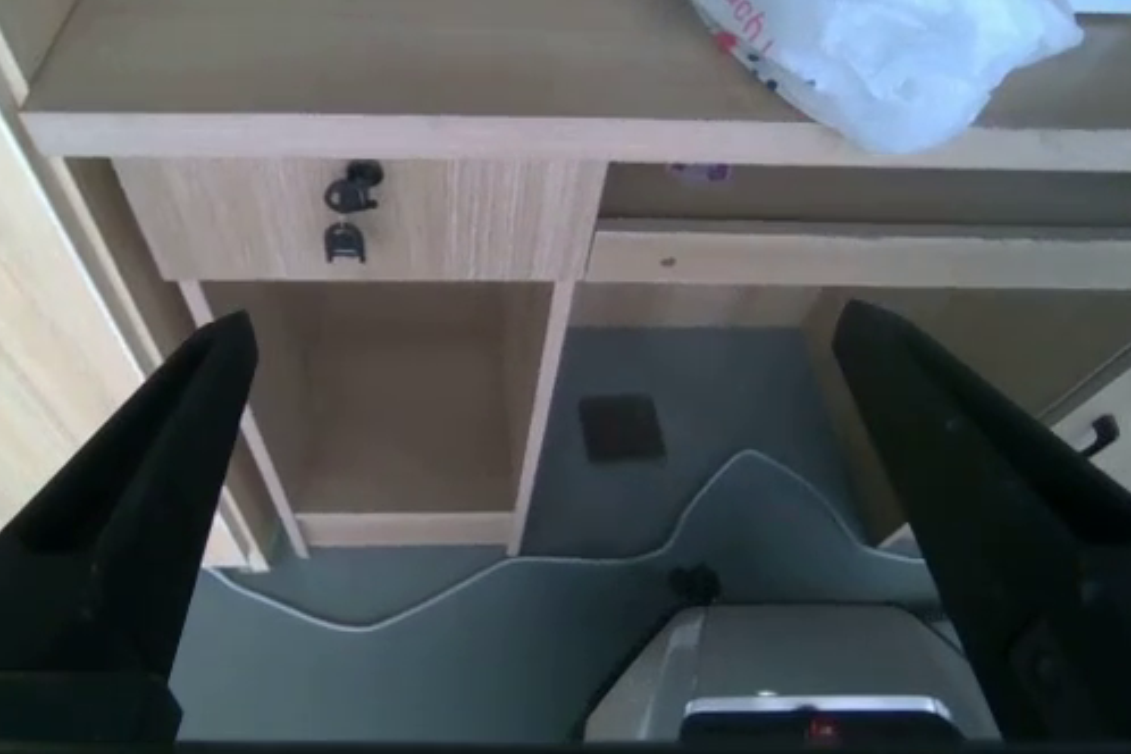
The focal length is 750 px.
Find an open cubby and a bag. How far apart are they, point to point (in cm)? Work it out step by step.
Open cubby: pixel (394, 405), depth ≈ 93.7 cm
Bag: pixel (884, 32), depth ≈ 36.2 cm
Difference across the image ≈ 36.5 cm
Depth difference = 93.7 - 36.2 = 57.5 cm
Distance = √(difference across the image² + depth difference²) = √(36.5² + 57.5²) = 68.1 cm
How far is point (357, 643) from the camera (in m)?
0.884
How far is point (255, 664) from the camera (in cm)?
86.9
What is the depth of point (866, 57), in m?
0.366
